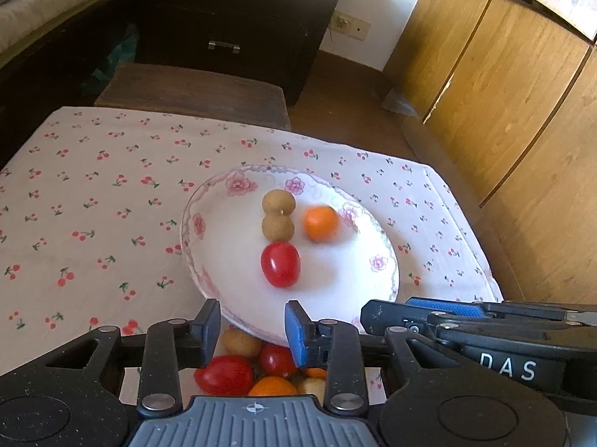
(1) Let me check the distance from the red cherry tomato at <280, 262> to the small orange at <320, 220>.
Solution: About 6.1 cm
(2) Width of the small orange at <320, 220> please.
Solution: About 3.2 cm
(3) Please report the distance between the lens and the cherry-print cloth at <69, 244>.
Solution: About 22.6 cm
